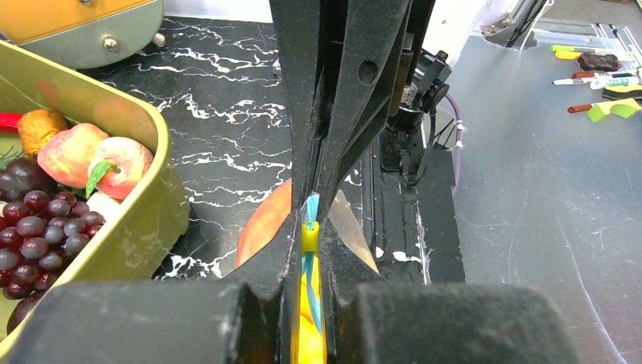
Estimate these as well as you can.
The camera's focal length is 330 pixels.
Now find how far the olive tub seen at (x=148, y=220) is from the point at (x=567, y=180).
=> 601 millimetres.
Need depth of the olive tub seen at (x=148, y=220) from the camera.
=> 315 millimetres.
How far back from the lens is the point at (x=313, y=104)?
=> 143 millimetres.
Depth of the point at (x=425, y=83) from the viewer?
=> 413 millimetres.
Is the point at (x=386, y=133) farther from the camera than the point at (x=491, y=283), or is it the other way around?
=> The point at (x=386, y=133).
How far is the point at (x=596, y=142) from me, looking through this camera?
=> 557 millimetres.
